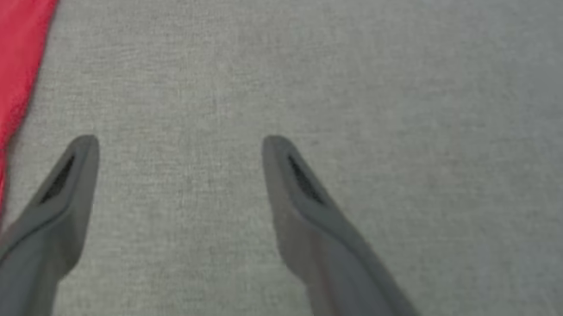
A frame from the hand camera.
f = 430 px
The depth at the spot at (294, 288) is 17.7 cm.
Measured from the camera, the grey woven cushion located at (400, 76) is 22.7 cm away.
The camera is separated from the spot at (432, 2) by 25.3 cm.
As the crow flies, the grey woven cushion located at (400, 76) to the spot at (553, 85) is 7.0 cm.
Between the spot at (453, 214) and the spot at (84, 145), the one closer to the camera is the spot at (84, 145).
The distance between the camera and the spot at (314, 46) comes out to 23.2 cm.
